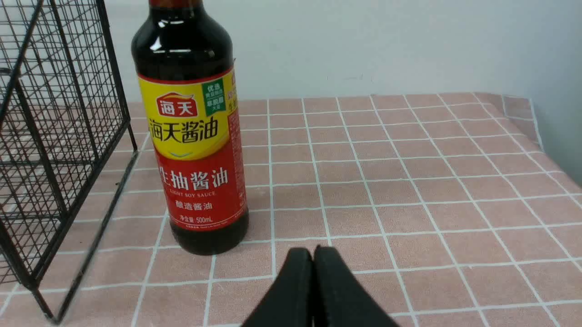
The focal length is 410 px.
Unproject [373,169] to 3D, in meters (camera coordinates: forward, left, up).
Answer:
(0.469, -0.084, 0.002)

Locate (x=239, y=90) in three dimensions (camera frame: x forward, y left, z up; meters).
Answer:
(0.598, 0.087, 0.118)

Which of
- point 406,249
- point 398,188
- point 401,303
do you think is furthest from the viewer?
point 398,188

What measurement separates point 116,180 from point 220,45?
0.25 meters

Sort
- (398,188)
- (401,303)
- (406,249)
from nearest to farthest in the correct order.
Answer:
(401,303)
(406,249)
(398,188)

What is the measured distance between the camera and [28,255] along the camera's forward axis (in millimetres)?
319

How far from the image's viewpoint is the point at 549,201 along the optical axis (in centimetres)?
43.4

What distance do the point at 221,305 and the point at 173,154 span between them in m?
0.12

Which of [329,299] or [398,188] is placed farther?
[398,188]

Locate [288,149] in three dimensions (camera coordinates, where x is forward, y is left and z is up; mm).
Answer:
(498, 14, 26)

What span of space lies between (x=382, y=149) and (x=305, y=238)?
0.18m

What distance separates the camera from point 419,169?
472 millimetres

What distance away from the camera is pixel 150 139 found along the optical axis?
0.51 metres

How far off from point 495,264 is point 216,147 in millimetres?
257

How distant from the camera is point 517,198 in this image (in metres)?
0.44

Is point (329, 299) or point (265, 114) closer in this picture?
point (329, 299)

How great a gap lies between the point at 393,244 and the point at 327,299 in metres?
0.30

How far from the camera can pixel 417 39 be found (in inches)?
22.60

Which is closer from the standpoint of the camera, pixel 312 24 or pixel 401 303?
pixel 401 303

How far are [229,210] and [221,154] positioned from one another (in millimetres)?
57

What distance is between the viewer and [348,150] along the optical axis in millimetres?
499

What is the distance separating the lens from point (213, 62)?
0.25 m

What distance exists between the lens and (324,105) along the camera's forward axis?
1.944 feet
